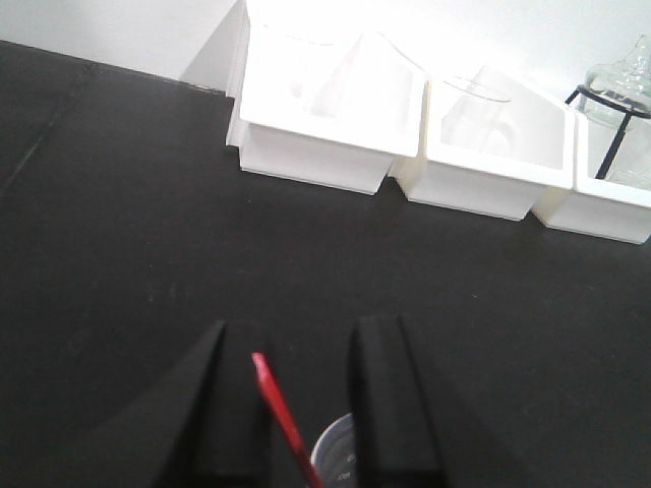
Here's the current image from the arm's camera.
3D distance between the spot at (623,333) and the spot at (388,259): 19.0 centimeters
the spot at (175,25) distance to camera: 55.9 centimeters
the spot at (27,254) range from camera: 28.1 centimeters
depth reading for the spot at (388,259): 38.3 centimeters
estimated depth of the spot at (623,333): 38.9 centimeters
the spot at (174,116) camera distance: 49.5 centimeters
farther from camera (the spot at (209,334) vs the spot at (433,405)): the spot at (209,334)
